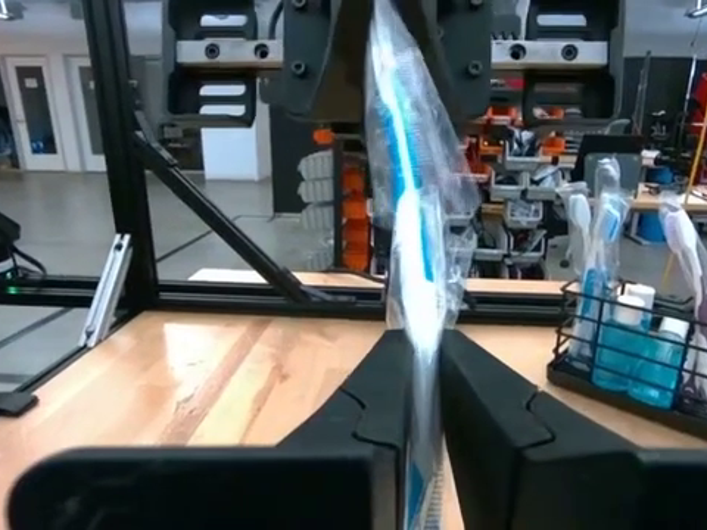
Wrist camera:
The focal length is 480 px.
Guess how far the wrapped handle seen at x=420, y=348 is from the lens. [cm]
It's about 9.6 cm away.
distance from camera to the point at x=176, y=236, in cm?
About 407.6 cm from the camera.
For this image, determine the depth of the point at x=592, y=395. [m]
It's roughly 0.440 m from the lens.
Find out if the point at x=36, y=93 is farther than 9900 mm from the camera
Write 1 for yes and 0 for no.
0
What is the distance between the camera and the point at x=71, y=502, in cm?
Roughly 3.6 cm.
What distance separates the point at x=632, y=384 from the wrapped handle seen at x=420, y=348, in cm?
Approximately 41.0 cm.
